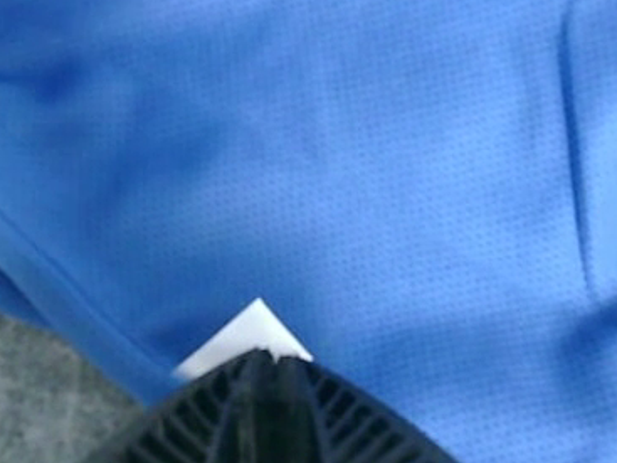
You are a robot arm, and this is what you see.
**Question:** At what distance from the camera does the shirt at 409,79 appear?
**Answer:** 5.7 in.

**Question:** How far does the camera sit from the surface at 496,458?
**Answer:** 5.3 in.

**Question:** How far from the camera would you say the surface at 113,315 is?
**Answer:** 5.6 in.

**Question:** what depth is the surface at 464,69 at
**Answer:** 5.7 in.

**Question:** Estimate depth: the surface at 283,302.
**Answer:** 5.6 in.

